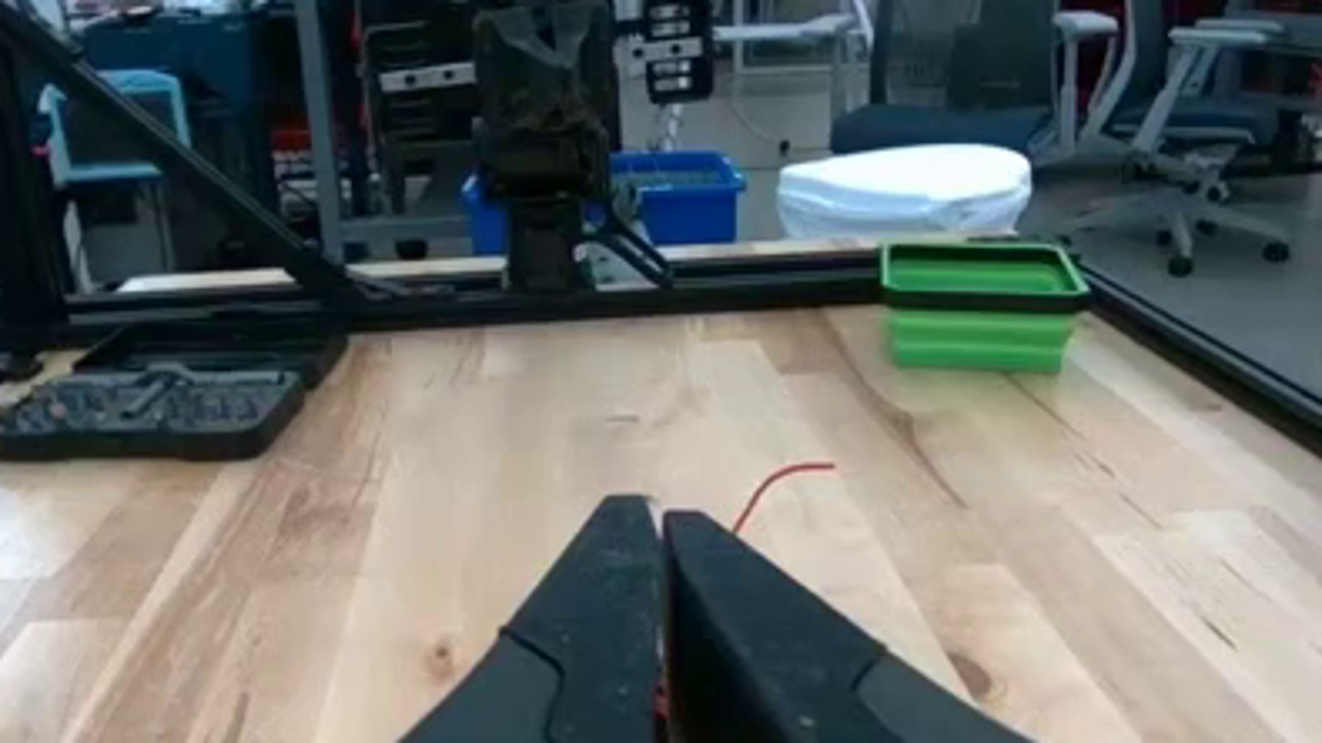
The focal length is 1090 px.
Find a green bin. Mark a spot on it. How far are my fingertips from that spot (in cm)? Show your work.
Where the fingertips would meet: at (662, 549), depth ≈ 10.9 cm
Green bin: at (978, 296), depth ≈ 61.7 cm
Ahead = object depth − fingertip depth = 61.7 − 10.9 = 50.8 cm
Right of the fingertips ≈ 23.0 cm
Down from the fingertips ≈ -5.8 cm
Straight-line distance = √(ahead² + right² + down²) = √(50.8² + 23.0² + (-5.8)²) = 56.1 cm
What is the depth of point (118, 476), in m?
0.56
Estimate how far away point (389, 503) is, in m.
0.52
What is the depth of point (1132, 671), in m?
0.37
